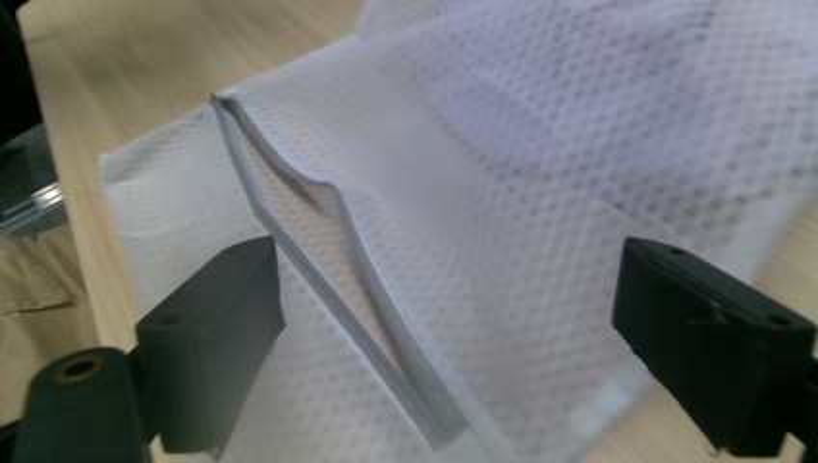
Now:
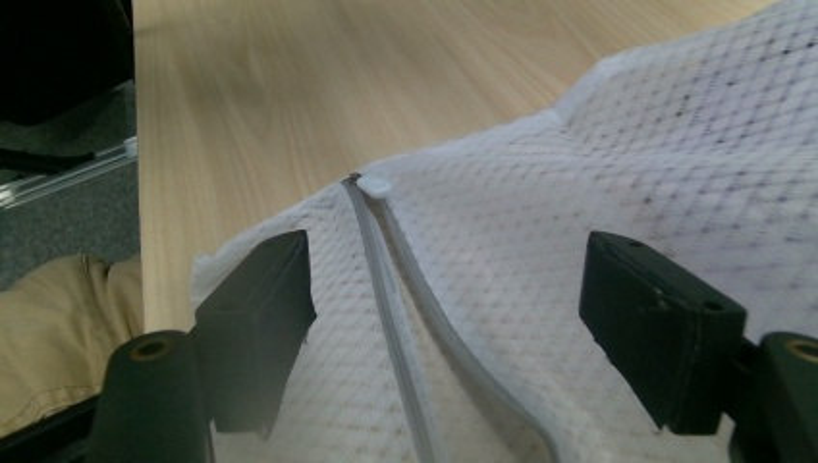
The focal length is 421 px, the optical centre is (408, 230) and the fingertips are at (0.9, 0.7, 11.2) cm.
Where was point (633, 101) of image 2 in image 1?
[395, 13]
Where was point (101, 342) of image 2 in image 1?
[39, 274]
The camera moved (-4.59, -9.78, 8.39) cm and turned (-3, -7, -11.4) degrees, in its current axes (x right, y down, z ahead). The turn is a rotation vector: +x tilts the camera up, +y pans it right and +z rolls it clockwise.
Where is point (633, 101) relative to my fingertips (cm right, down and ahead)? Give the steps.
Same point in image 1: (395, 13)
Lens distortion: small
Corrected for the turn = (395, 13) rotated by (3, 7, 11.4) degrees = (494, -11)
Shift in x = 494 - 633 = -139 px
Pixels from centre = 494 - 408 = 86 px
Depth = (focal length * move right - pixels from centre * move ahead) / shift = (421 * (-4.59) - 86 * 8.39) / (-139) = (-1932.39 - 721.54) / (-139) = -2653.93 / (-139) = 19.1 cm
Right of the camera = (x - centre x) * depth / focal length = (633 - 408) * 19.1 / 421 = 10.2 cm
Down from the camera = (y - centre y) * depth / focal length = (101 - 230) * 19.1 / 421 = -5.9 cm
From the fingertips = (right, down, depth) - fingertips = (10.2, -5.9, 19.1) - (0.9, 0.7, 11.2) = (9.3, -6.6, 7.9) cm
Would the fingertips close on that exact spot? no
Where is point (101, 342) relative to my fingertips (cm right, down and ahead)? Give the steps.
Same point in image 1: (39, 274)
Lens distortion: small
Corrected for the turn = (39, 274) rotated by (3, 7, 11.4) degrees = (122, 187)
Shift in y = 187 - 342 = -155 px
Pixels from centre = 187 - 230 = -43 px
Depth = (focal length * move down - pixels from centre * move ahead) / shift = (421 * (-9.78) - (-43) * 8.39) / (-155) = (-4117.38 - (-360.77)) / (-155) = -3756.61 / (-155) = 24.2 cm
Right of the camera ≈ -17.8 cm
Down from the camera ≈ 6.5 cm
From the fingertips = (right, down, depth) - fingertips = (-17.8, 6.5, 24.2) - (0.9, 0.7, 11.2) = (-18.7, 5.8, 13.0) cm
Would the fingertips close on that exact spot? no
